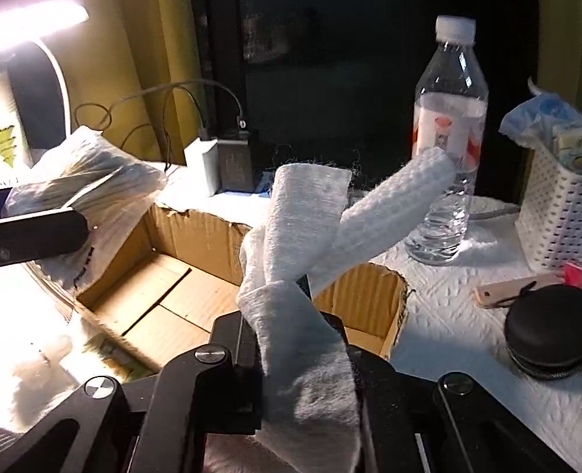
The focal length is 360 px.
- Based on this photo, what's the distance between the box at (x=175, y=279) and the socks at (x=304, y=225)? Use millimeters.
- 249 millimeters
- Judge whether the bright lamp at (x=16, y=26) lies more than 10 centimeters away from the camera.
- Yes
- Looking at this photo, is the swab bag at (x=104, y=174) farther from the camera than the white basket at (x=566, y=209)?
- No
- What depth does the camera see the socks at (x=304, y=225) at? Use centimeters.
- 11.2 centimeters
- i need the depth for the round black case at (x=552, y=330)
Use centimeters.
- 20.7 centimeters
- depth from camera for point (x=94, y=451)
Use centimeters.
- 5.0 centimeters
